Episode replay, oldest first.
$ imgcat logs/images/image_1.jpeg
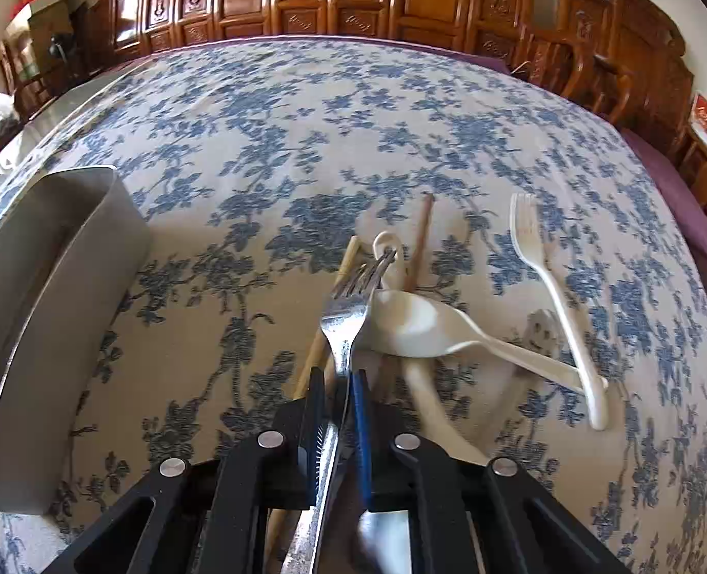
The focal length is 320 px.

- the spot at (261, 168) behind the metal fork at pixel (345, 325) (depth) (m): 0.083
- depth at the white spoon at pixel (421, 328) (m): 0.128
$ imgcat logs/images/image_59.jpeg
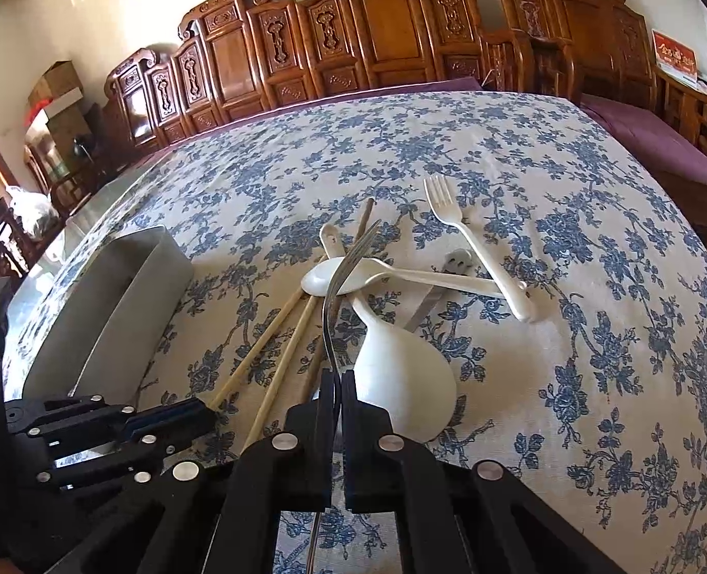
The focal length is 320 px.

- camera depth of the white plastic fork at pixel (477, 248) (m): 0.216
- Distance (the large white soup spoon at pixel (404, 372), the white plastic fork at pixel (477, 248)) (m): 0.117
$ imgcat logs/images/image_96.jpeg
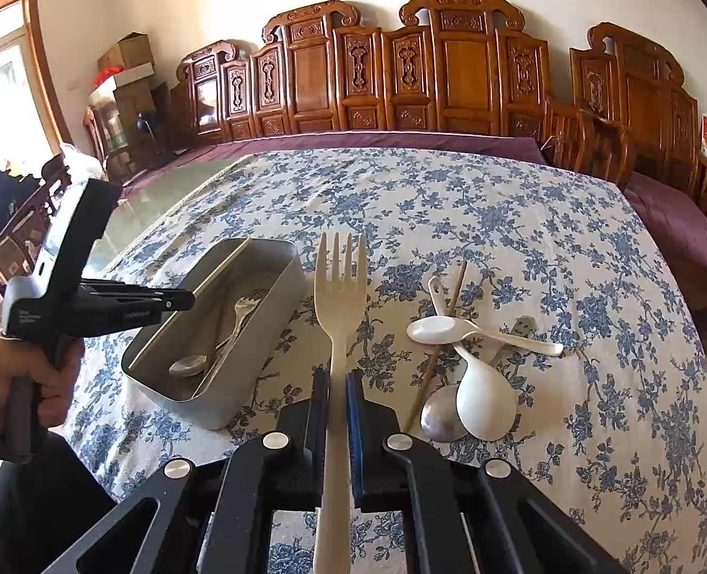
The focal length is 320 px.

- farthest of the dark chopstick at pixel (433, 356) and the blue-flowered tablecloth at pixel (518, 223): blue-flowered tablecloth
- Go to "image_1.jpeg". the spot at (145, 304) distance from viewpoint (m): 0.149
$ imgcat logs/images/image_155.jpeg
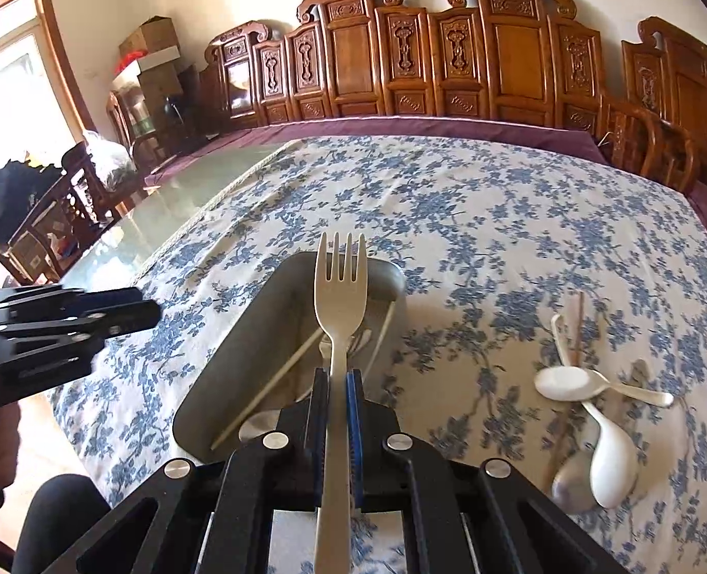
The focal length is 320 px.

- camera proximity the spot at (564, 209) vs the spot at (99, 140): spot at (564, 209)
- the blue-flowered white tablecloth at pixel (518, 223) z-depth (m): 0.368
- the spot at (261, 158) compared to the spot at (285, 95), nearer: spot at (261, 158)
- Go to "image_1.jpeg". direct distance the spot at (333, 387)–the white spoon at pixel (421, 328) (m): 0.043
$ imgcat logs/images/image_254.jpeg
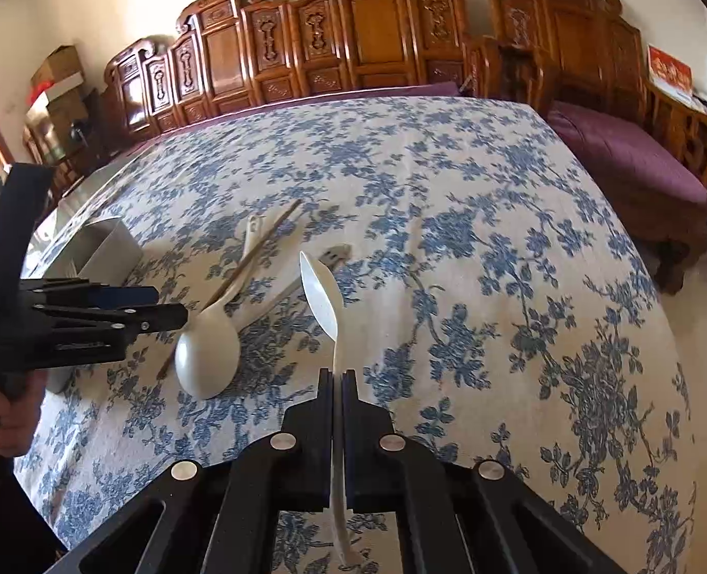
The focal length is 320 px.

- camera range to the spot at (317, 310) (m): 0.156
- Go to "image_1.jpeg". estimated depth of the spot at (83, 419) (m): 0.109
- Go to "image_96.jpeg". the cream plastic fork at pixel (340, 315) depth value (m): 0.149
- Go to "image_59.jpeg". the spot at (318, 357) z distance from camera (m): 0.187
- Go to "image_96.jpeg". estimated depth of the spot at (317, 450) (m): 0.075
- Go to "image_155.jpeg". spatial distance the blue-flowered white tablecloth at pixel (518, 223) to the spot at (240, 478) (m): 0.412
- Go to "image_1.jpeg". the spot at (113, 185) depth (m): 0.125
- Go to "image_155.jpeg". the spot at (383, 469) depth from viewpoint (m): 0.071
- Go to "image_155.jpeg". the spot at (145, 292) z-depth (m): 0.406
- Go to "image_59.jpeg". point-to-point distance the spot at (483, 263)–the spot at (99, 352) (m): 0.281
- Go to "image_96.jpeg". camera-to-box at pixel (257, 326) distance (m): 0.269
